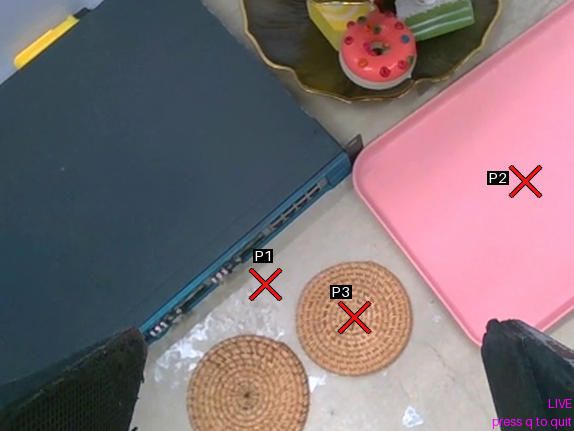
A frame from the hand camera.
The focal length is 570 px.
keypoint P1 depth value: 51.5 centimetres.
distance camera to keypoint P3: 48.4 centimetres.
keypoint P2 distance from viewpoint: 48.2 centimetres.
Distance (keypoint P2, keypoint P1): 24.8 centimetres.
